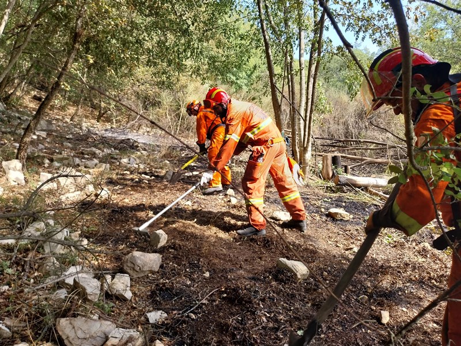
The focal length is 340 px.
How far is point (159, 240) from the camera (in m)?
3.367
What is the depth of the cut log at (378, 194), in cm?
589.8
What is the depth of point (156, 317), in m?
2.377
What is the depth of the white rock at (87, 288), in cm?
231.1
